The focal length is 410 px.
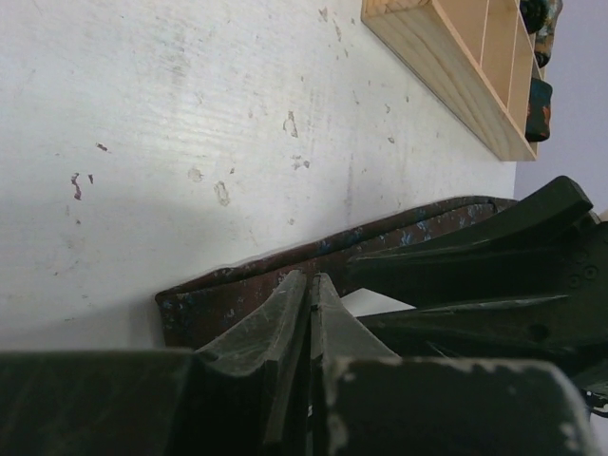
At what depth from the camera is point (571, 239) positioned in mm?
190

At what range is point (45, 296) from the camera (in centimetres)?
13.5

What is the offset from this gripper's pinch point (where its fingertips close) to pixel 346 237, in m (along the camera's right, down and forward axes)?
(0.026, -0.013, 0.126)

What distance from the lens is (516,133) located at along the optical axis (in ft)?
1.534

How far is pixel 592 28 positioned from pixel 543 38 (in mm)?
276

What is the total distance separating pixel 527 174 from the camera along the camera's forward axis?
74.5 cm

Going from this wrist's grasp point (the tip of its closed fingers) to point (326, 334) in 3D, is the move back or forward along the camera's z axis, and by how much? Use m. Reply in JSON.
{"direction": "back", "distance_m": 0.063}

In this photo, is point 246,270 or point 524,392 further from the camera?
point 246,270

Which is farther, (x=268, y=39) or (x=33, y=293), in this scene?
(x=268, y=39)

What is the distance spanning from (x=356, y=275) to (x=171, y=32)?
139 millimetres

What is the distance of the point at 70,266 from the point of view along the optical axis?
0.462ft

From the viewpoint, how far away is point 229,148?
191 millimetres

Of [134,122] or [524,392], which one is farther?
[134,122]

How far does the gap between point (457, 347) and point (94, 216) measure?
0.153m

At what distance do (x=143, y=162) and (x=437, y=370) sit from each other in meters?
0.150

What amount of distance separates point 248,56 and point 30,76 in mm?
95

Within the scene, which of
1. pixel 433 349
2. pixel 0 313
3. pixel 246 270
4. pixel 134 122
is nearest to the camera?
pixel 0 313

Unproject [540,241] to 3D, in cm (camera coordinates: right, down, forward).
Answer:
(11.7, 0.7, 19.6)

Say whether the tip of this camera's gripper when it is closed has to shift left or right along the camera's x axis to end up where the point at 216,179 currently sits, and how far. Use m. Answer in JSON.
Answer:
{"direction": "left", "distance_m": 0.041}

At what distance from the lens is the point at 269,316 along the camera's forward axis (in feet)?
0.320

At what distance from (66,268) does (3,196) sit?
2.9cm

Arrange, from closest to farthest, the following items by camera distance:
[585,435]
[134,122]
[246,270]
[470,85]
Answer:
[585,435], [134,122], [246,270], [470,85]

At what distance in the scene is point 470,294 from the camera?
0.722 ft

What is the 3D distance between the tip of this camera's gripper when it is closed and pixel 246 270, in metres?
0.062

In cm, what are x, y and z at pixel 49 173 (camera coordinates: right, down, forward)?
(-8.0, -1.7, 13.4)

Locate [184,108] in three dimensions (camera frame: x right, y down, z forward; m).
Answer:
(-0.048, -0.049, 0.171)

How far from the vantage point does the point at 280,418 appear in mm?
75
